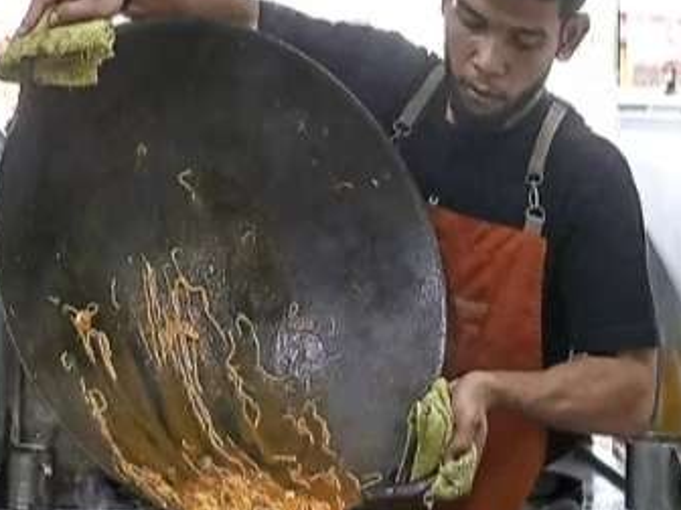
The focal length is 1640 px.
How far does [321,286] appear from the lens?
2196 mm

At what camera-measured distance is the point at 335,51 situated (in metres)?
2.57

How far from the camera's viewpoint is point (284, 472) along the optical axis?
2.08 m

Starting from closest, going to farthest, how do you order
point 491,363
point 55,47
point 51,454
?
point 55,47, point 491,363, point 51,454

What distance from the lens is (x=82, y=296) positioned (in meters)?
2.07

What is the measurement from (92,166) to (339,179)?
13.4 inches

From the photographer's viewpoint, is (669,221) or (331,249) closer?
(331,249)

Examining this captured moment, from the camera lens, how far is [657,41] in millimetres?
3166

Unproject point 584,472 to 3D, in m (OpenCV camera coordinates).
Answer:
(0.48, 0.43, 3.23)

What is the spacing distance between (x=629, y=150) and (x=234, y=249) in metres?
1.27

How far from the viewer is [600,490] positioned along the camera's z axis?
126 inches

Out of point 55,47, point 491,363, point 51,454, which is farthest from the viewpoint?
point 51,454

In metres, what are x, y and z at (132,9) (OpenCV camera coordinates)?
(-0.27, -0.33, 2.16)

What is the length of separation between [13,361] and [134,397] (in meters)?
0.94

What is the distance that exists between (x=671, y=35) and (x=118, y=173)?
54.8 inches

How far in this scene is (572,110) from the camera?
8.67 ft

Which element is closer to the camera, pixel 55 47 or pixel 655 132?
pixel 55 47

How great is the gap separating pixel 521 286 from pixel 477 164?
0.20 m

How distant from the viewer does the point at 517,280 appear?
2.52 metres

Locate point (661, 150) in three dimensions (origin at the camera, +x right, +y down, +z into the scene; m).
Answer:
(0.61, -0.20, 3.17)

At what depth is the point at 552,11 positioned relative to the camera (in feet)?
8.25

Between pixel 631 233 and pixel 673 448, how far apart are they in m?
0.65
